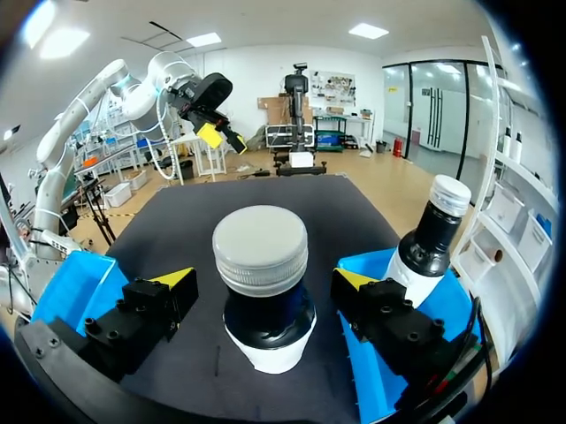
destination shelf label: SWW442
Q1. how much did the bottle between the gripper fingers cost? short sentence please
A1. i can't tell what it cost from a photo.

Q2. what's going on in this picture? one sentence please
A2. a gripper is positioned around a dark bottle with a white lid over a dark table, with blue bins on either side and a white robot arm in a bright lab behind.

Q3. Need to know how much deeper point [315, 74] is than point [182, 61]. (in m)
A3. About 3.03 m

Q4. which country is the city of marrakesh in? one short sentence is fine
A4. marrakesh is in morocco.

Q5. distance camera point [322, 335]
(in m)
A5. About 0.19 m

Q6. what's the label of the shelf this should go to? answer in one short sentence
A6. the destination shelf label is SWW442.

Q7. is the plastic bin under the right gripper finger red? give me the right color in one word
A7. blue

